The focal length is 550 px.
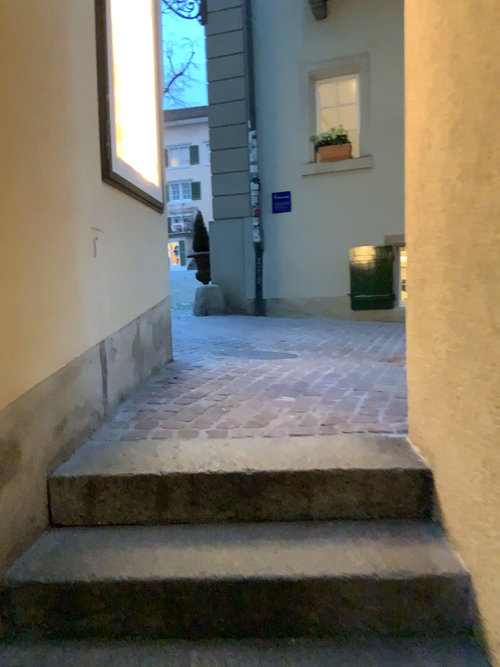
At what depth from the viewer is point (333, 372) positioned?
3.28 metres

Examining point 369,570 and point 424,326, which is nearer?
point 369,570

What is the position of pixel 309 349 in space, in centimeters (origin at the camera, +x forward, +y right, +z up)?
(433, 48, -18)

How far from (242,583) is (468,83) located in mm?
1392

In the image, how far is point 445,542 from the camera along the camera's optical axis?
5.19 feet

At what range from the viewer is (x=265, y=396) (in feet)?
8.93

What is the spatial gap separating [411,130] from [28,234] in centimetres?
127

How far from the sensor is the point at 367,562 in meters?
1.51

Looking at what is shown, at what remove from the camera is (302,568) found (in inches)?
59.3

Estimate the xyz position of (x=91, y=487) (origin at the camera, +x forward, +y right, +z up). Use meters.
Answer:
(1.84, -0.53, -0.54)

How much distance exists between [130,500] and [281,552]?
1.82 feet

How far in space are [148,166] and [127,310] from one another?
3.51 feet

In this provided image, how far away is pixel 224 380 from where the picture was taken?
308 centimetres

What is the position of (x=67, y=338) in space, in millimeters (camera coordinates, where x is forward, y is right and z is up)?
(2053, -673, -47)

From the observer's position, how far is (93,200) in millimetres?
2359

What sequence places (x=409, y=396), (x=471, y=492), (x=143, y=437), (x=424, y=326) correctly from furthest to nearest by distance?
(x=143, y=437)
(x=409, y=396)
(x=424, y=326)
(x=471, y=492)

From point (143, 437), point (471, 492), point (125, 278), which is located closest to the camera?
point (471, 492)

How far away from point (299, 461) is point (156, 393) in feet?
3.77

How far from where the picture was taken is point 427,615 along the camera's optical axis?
146 centimetres

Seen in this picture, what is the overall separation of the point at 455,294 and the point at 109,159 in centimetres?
175

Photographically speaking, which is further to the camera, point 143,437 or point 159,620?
point 143,437

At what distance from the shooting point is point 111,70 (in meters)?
2.61
